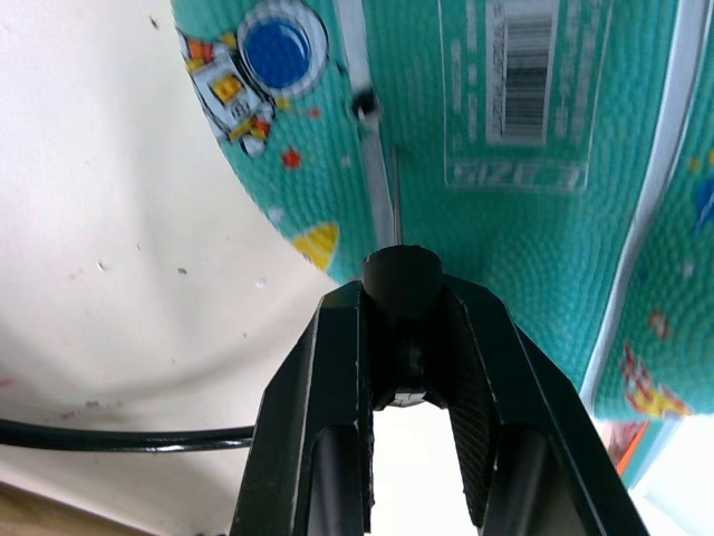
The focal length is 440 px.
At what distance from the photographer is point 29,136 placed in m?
0.113

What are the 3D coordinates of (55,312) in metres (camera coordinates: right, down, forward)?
(-0.094, 0.015, 0.136)

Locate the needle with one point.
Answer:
(397,210)

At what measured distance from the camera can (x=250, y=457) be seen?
6.0 cm

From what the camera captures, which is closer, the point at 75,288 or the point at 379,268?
the point at 379,268

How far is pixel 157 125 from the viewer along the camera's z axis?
126 mm

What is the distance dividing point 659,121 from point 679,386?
55mm

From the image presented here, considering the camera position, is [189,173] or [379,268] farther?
[189,173]

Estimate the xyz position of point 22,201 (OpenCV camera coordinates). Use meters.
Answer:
(-0.091, -0.017, 0.119)

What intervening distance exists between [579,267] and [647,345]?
2.2 cm

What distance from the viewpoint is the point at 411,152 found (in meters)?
0.101

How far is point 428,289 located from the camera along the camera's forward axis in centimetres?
8.6

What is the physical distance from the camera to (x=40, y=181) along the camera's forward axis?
0.119 metres

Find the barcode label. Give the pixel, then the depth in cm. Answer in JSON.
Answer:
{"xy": [521, 61], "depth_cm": 8.6}

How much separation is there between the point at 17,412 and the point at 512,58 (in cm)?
17.9

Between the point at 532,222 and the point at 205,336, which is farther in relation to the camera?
the point at 205,336

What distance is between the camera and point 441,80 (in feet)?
0.303

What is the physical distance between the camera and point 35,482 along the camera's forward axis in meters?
0.158

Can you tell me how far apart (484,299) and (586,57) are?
1.94 inches
